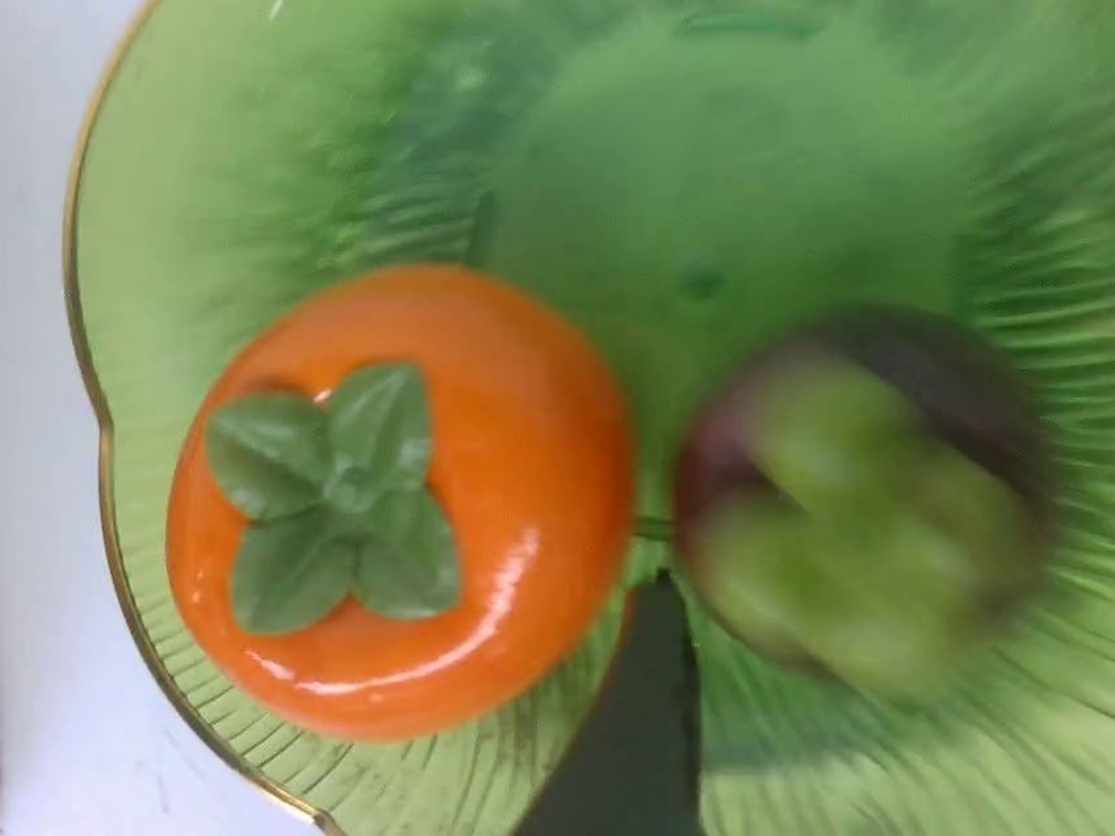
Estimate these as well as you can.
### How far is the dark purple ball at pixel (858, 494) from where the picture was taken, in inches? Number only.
6.5

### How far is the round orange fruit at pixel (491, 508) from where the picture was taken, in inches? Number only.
7.7

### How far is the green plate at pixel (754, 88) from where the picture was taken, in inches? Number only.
9.4

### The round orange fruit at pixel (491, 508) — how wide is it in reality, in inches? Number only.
3.1

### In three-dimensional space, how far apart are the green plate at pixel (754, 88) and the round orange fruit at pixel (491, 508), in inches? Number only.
4.1

